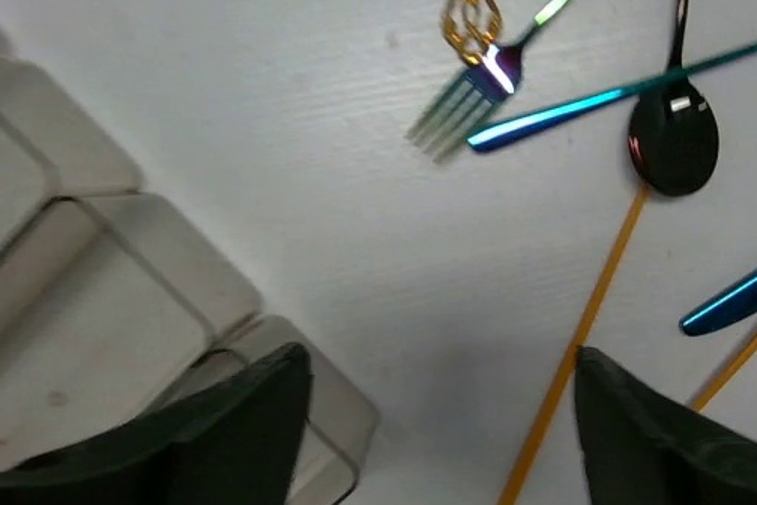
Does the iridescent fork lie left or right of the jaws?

Right.

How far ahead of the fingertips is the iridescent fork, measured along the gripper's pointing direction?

0.154 m.

